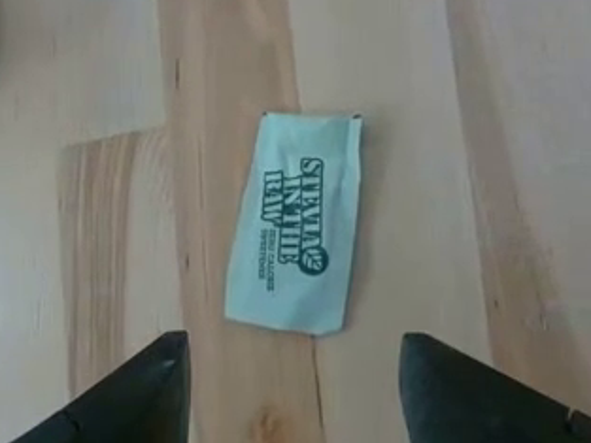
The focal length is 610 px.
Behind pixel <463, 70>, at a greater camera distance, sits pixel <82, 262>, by 2.7 cm.
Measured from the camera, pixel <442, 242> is 16.7 cm away.
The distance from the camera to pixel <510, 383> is 8.6 cm.
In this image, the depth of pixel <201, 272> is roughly 18.5 cm.
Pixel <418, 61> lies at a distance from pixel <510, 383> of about 11.0 cm.
